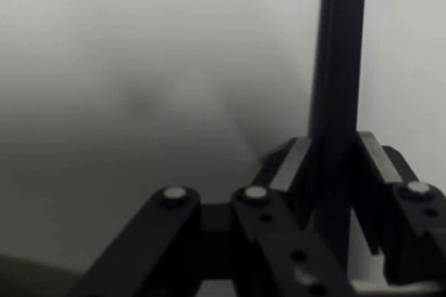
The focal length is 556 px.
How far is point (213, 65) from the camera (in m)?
0.159
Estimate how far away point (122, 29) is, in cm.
14.7
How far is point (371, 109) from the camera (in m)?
0.183
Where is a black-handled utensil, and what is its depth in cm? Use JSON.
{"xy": [342, 37], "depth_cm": 16.3}
